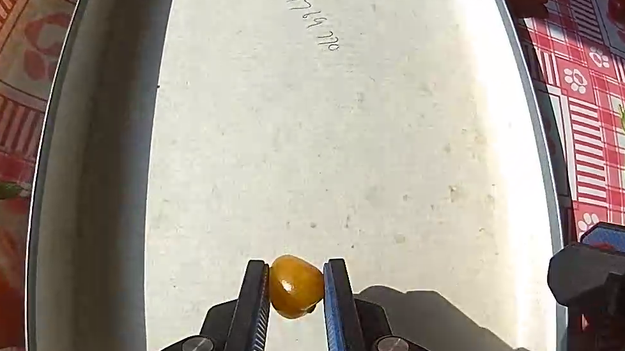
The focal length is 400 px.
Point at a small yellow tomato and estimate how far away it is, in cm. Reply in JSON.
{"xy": [293, 285], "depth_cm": 11.2}
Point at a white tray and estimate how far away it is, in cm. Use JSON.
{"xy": [89, 92], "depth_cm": 17.2}
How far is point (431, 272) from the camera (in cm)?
15.9
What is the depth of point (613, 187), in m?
0.177
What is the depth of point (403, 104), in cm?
18.2
